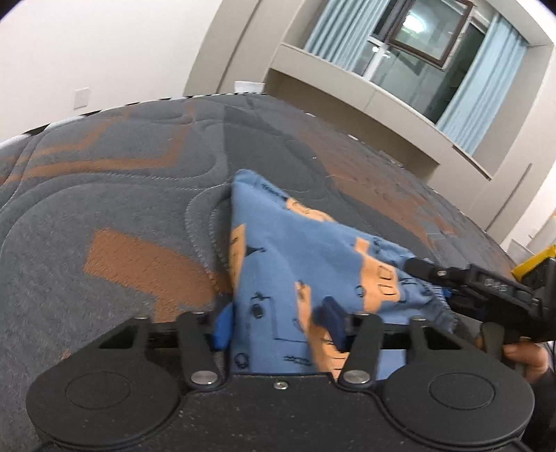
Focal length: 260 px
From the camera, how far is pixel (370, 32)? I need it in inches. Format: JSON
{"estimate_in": 59.8}

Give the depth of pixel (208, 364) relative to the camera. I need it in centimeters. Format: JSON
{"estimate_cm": 6.7}

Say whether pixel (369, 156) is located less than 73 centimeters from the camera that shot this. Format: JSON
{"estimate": false}

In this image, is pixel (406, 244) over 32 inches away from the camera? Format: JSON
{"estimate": false}

